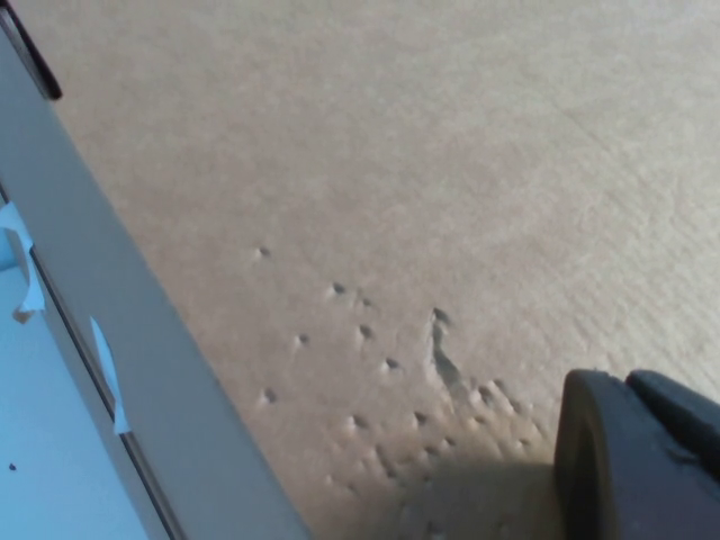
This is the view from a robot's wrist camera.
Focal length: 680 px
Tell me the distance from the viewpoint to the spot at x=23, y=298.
Looks like 48.1 cm.
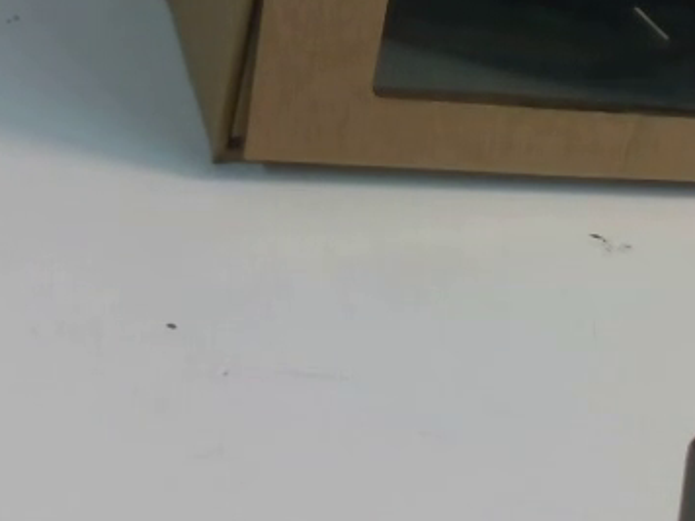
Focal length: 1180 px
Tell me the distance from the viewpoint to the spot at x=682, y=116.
Looks like 48.8 cm.
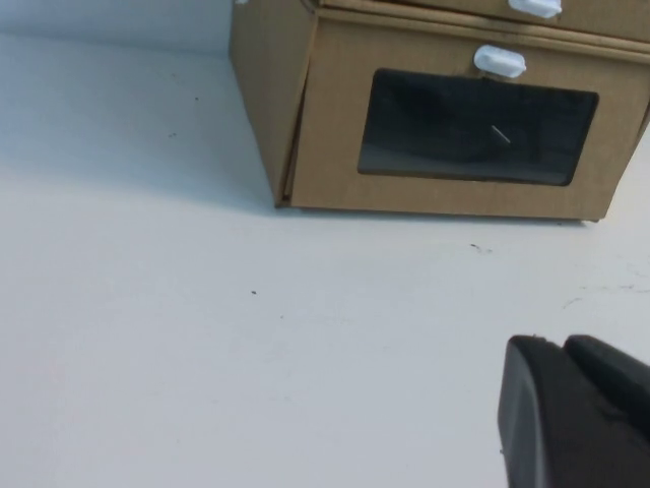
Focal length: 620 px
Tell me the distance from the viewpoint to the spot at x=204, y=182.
Looks like 47.2 cm.
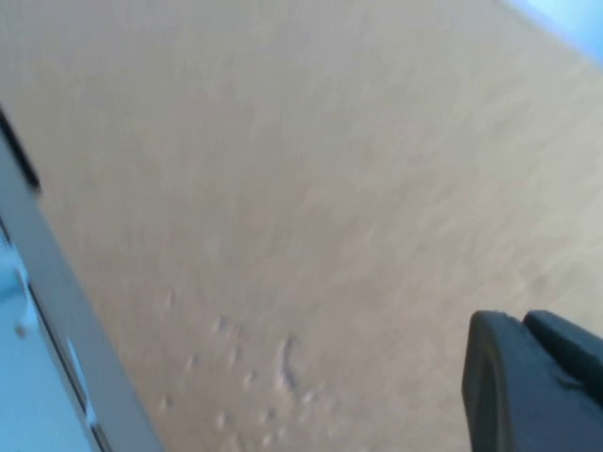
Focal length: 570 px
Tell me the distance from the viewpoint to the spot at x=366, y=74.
Looks like 28.9 cm.
